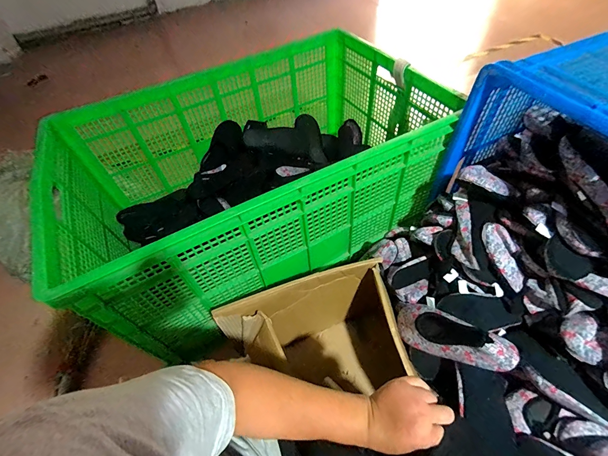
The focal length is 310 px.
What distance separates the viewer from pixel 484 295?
746 mm

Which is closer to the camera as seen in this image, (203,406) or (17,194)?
(203,406)

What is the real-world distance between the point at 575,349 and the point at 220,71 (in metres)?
1.168

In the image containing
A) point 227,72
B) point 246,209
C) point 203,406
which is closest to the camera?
point 203,406

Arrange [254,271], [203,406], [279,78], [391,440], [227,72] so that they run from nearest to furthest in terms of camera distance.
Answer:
[203,406] < [391,440] < [254,271] < [227,72] < [279,78]

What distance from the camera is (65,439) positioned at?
0.590 ft

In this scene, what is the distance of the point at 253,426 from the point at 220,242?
1.167 ft

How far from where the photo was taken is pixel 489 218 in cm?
76.9

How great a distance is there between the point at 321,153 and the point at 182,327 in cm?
76.5

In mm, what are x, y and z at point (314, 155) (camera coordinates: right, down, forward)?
(39, -269, 1141)

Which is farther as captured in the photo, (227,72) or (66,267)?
(227,72)

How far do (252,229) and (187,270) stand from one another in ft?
0.535

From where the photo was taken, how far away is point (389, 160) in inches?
29.48

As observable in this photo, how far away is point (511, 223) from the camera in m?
0.746

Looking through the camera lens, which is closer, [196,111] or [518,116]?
[518,116]

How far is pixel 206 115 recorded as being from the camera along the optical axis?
3.517 feet

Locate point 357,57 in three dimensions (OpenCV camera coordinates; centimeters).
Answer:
(20.4, -64.4, 116.0)

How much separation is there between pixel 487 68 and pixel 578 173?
0.961 feet

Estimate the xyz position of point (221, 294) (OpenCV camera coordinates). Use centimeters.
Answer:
(-20.9, 17.0, 77.8)

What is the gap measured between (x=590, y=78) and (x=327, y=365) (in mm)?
908

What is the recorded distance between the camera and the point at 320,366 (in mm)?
914

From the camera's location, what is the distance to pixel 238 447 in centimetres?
42.3

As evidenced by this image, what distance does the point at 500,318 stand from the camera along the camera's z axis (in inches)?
28.03
